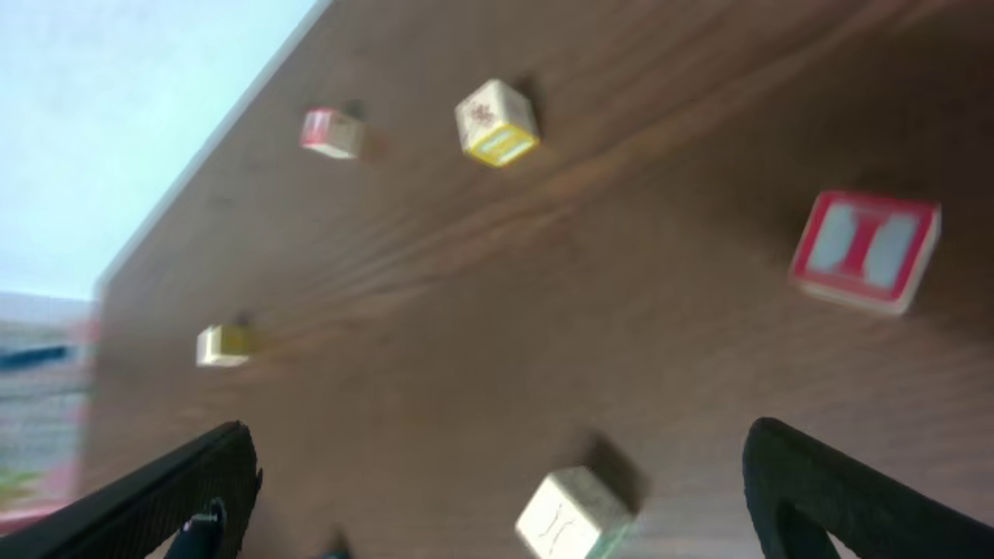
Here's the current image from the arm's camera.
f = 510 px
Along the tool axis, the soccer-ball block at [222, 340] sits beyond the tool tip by 31.9 cm.
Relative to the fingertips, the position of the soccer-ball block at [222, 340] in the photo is higher.
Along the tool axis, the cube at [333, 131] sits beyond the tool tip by 33.1 cm.
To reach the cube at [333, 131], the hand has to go left.
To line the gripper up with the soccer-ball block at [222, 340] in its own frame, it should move 24.8 cm left and 17.2 cm down.
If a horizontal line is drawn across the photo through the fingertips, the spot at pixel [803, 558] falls below it.
